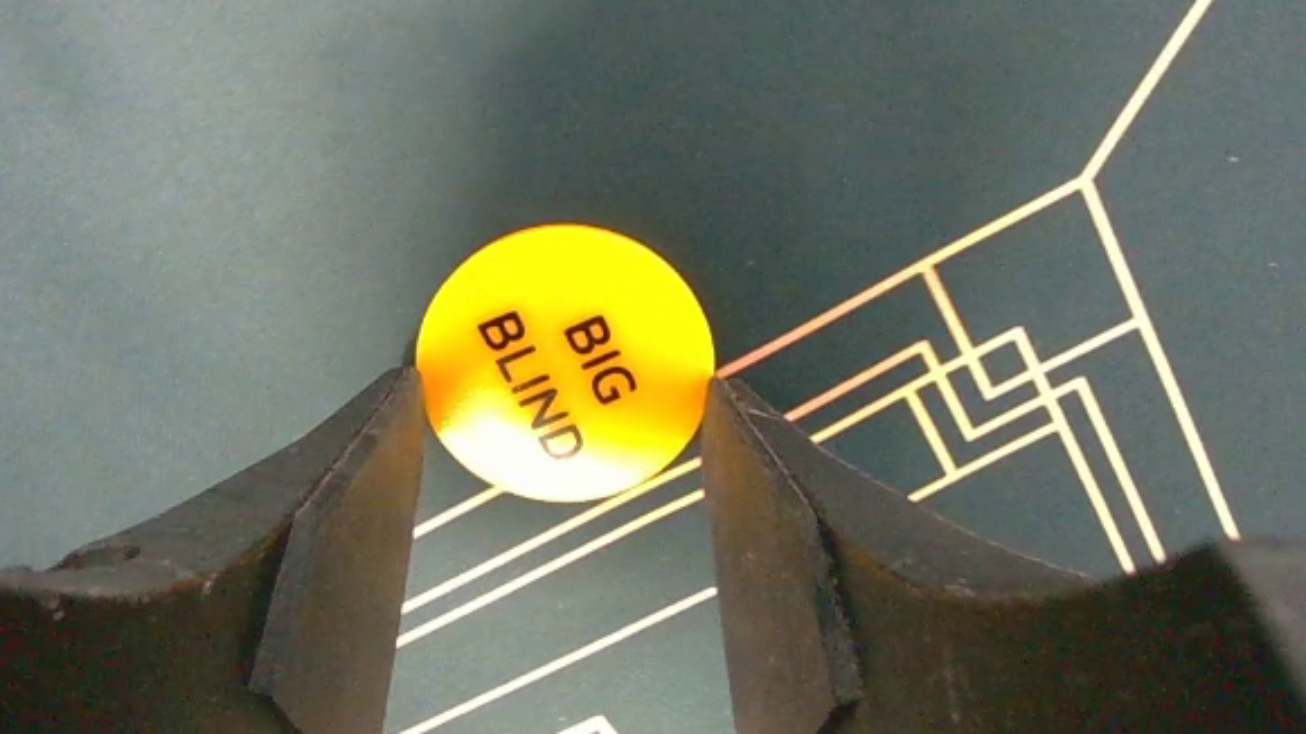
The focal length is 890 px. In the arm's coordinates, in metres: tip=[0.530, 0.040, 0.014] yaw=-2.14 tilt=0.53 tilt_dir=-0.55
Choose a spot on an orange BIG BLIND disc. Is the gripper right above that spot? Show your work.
Orange BIG BLIND disc: at (566, 356)
Where the gripper would land: (563, 389)
Error right in the image ≈ 0.000 m
Error up in the image ≈ 0.009 m
Image right, in the arm's axes = (cos(yaw), sin(yaw)) = (cos(-2.14), sin(-2.14)) = (-0.539, -0.842)
Image up, in the arm's axes = (-sin(yaw), cos(yaw)) = (0.842, -0.539)
Move = error right * image right + error up * image up = 0.000 * (-0.539, -0.842) + 0.009 * (0.842, -0.539) = (0.008, -0.005) m
New position = tip + move = (0.530, 0.040) + (0.008, -0.005) = (0.538, 0.035) m
Length of the move = sqrt(0.008^2 + (-0.005)^2) = 0.009 m
Lined up (within 0.02 m)? 0.009 < 0.02, so yes
